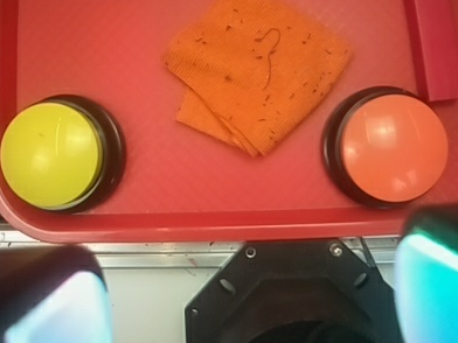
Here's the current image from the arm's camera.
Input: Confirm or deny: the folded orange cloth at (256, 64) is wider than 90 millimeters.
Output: Yes
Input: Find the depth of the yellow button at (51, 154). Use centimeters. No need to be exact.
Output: 26 centimeters
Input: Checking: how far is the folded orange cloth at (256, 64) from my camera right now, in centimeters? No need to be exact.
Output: 29 centimeters
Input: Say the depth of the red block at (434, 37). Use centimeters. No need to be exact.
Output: 28 centimeters
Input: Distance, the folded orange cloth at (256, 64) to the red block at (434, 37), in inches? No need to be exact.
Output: 5 inches
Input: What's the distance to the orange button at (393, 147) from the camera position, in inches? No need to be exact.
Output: 10 inches
